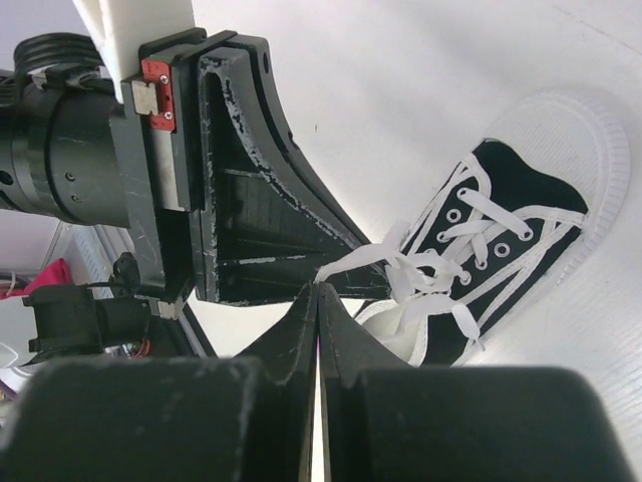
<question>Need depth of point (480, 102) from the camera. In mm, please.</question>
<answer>286 mm</answer>
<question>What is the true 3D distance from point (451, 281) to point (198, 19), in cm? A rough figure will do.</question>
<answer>46 cm</answer>
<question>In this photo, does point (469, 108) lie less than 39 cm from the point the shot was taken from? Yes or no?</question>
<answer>Yes</answer>
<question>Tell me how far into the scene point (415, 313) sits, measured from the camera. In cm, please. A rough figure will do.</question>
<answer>24 cm</answer>
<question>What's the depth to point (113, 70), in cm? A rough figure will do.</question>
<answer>11 cm</answer>
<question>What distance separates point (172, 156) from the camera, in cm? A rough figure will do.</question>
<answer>12 cm</answer>
